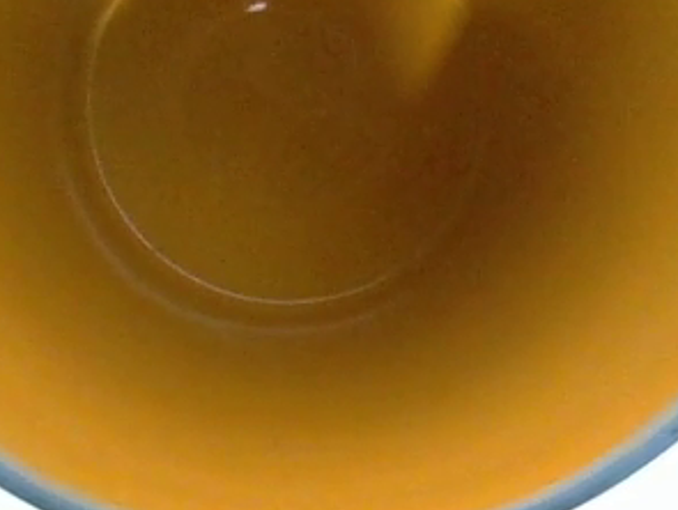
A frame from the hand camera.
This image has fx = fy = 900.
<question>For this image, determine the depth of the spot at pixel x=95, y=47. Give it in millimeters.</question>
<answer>142 millimeters</answer>
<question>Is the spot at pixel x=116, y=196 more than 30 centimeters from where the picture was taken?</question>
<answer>No</answer>
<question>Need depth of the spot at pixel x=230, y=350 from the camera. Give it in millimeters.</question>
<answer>115 millimeters</answer>
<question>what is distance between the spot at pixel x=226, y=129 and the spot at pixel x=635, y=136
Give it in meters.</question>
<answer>0.072 meters</answer>
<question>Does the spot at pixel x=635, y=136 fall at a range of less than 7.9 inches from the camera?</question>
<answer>Yes</answer>
